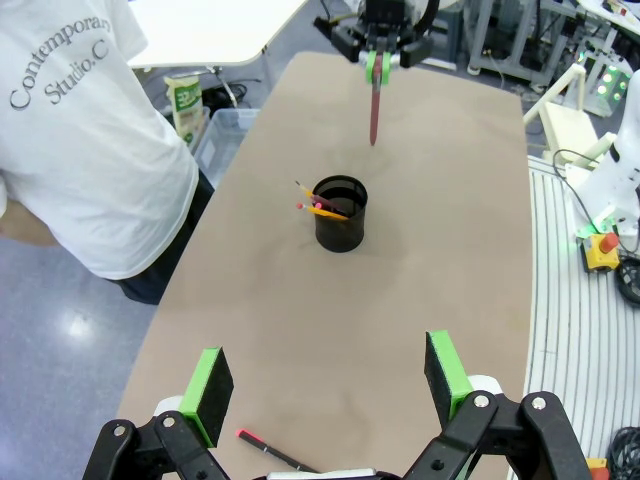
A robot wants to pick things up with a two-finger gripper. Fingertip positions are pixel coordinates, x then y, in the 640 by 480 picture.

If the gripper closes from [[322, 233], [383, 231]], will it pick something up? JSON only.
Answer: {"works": false, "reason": "slips"}

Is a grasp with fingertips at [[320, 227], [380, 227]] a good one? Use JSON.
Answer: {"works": false, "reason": "slips"}

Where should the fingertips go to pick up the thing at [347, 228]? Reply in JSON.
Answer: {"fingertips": [[306, 221], [366, 218]]}

